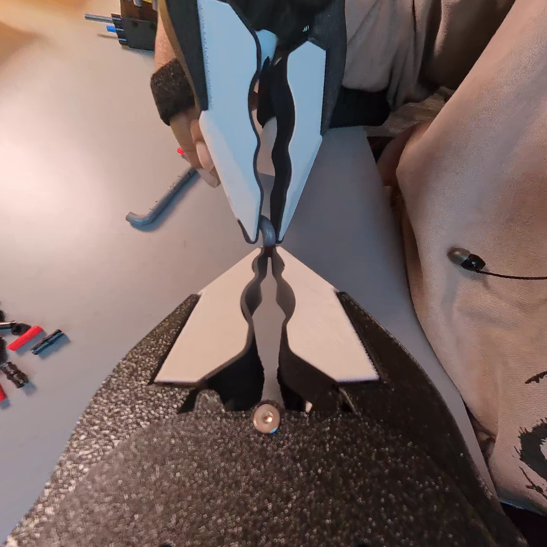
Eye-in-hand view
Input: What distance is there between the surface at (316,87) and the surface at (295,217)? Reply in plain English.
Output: About 4.2 inches apart.
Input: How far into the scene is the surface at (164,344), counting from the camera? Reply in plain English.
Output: That's 2.9 inches.
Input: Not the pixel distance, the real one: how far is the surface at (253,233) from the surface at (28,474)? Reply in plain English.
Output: I get 6.6 inches.
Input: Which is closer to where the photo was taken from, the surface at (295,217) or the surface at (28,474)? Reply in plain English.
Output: The surface at (28,474) is closest.
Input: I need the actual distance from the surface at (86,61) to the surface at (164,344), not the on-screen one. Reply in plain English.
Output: They're about 12.5 inches apart.
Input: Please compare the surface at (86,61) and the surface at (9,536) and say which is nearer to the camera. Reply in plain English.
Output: Should be the surface at (9,536).
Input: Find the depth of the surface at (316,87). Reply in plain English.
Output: Close to 4.8 inches.
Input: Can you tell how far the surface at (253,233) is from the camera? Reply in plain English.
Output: Roughly 5.1 inches.
